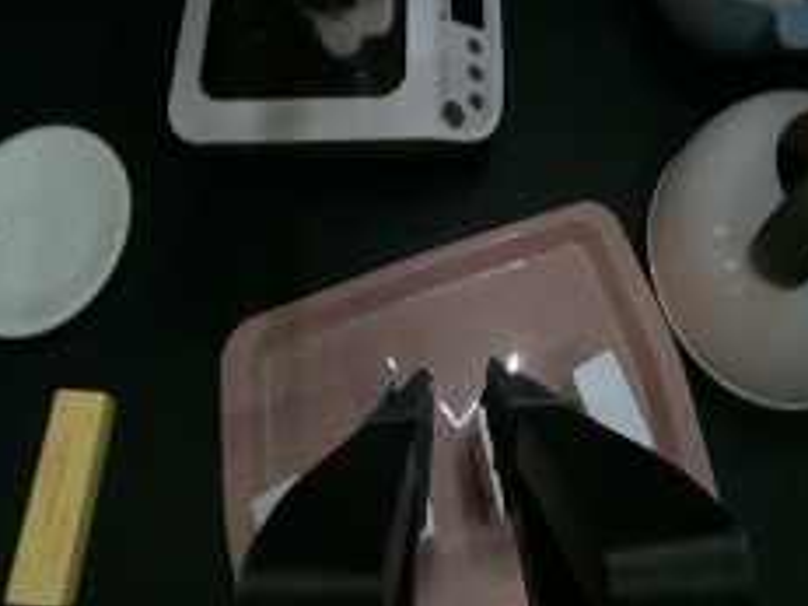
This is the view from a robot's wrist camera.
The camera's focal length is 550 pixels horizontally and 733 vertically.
For the yellow bar, the width is 3.0 cm.
The z-distance from the camera to the yellow bar is 26.0 cm.
Of the two, the white saucer and the white kettle, the farther is the white saucer.
